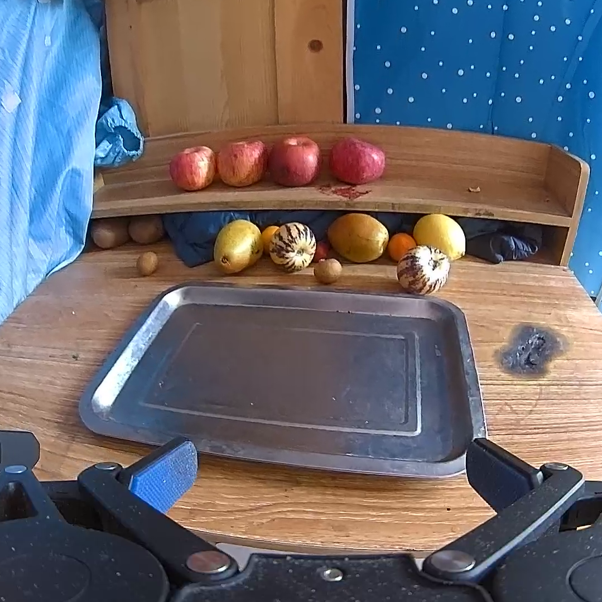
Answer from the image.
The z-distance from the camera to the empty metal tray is 0.329 meters.
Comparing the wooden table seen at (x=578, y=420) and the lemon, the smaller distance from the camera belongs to the wooden table.
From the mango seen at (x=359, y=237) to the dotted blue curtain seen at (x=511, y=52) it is 0.330 meters.
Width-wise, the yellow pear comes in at 0.054 meters.
